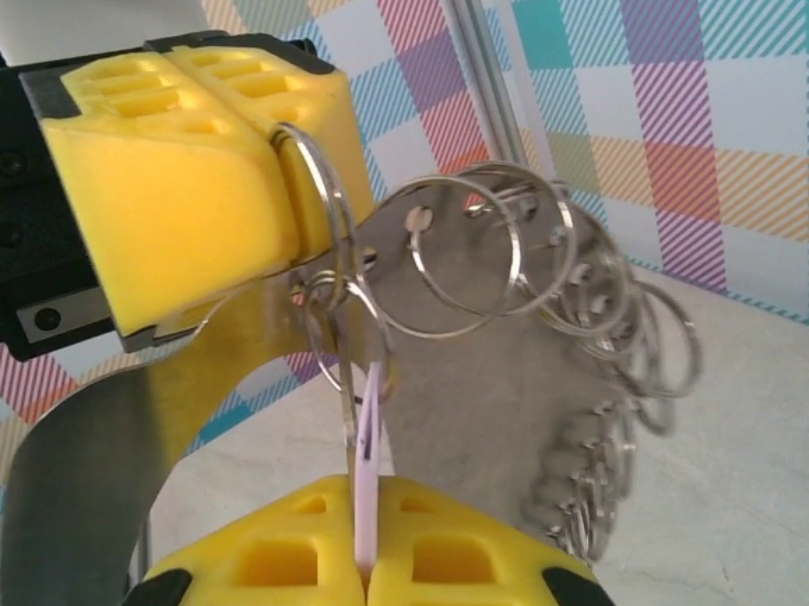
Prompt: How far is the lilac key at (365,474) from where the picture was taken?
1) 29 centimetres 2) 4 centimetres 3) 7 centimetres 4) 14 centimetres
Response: 3)

